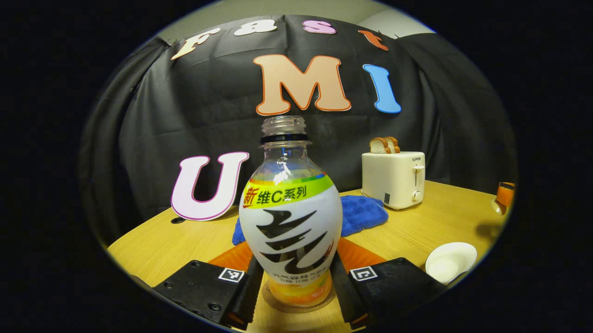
Q: State how much farther from the camera pixel column 184, row 147 is than the table at column 185, row 245. (in metres)
A: The difference in camera distance, pixel column 184, row 147 minus the table at column 185, row 245, is 0.296 meters.
Q: Camera distance of pixel column 184, row 194? (in metres)
A: Pixel column 184, row 194 is at a depth of 0.403 meters.
Q: Is pixel column 300, row 68 more in the foreground than pixel column 305, row 203?
A: Nope
Q: Checking: how far is the table at column 185, row 245 from pixel column 184, row 194? (in metres)
A: Straight-line distance, the table at column 185, row 245 to pixel column 184, row 194: 0.274 meters.
Q: What distance separates pixel column 259, row 156 from the camera? (in metres)
A: The z-distance from the camera to pixel column 259, row 156 is 0.561 meters.
